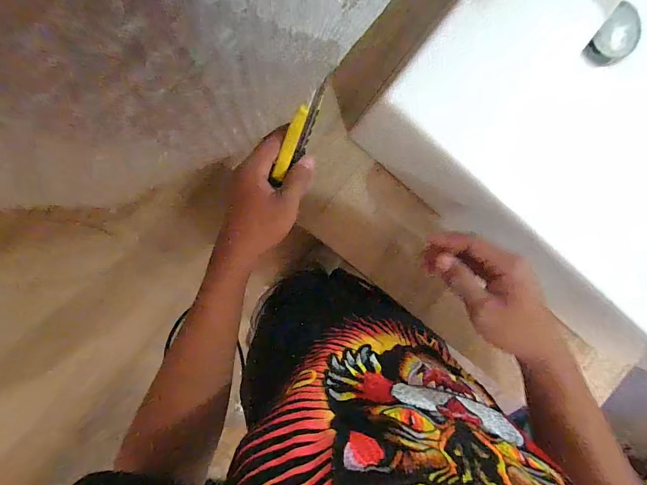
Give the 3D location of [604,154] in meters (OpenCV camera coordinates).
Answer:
(0.472, -0.148, 0.596)

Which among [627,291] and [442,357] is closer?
[442,357]

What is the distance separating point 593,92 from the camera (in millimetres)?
592

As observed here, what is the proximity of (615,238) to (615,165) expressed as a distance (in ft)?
0.396

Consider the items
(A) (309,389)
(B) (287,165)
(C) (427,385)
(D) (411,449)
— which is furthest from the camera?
(B) (287,165)

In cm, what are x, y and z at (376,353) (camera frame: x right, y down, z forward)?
(4.6, 9.6, 30.4)

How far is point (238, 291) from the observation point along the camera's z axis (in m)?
0.332

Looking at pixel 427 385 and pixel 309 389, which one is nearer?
pixel 309 389

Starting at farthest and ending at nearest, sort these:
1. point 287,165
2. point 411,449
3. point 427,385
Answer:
point 287,165, point 427,385, point 411,449

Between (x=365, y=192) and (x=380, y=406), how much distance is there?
0.289 metres

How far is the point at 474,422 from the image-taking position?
0.797ft

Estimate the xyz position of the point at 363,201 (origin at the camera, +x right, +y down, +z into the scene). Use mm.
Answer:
(53, -53, 468)

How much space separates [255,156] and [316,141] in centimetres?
14.5

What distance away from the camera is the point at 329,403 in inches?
9.18

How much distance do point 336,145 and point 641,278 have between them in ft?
1.764

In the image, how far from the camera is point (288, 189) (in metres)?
0.315

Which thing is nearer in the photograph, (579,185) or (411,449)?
(411,449)

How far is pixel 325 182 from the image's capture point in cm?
46.0

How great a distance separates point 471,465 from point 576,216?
1.981ft

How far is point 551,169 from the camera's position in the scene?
2.229 feet

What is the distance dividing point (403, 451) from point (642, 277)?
592 mm

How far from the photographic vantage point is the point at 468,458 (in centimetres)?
21.5

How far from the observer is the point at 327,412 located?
8.88 inches
